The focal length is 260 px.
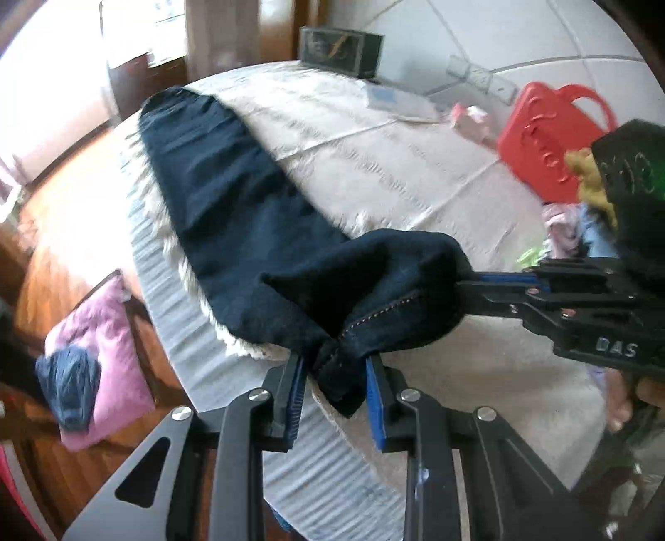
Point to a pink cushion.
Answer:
[99,333]

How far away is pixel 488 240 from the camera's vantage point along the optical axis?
0.31 metres

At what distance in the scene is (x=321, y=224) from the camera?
0.28m

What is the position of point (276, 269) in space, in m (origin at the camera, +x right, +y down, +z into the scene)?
(-0.053, -0.012, 0.249)

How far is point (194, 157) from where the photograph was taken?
33.8 centimetres

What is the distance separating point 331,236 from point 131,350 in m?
0.54

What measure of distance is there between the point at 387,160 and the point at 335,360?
0.35 m

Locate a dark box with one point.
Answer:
[341,50]

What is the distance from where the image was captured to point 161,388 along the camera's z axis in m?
0.49

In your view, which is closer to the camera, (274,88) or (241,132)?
(241,132)

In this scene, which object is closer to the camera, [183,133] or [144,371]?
[183,133]

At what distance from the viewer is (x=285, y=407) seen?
2.83 inches

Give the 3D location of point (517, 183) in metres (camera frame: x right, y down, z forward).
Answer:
(0.396, -0.207, 0.406)

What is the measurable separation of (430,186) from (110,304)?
753 millimetres

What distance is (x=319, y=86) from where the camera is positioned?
1.808 ft

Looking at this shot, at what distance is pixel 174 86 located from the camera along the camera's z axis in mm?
495

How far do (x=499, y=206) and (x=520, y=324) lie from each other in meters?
0.21

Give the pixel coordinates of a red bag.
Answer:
(536, 137)

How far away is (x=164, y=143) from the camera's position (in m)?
0.37

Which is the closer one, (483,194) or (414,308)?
(414,308)

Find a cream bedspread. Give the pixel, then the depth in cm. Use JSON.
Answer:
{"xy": [374, 166], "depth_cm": 35.8}
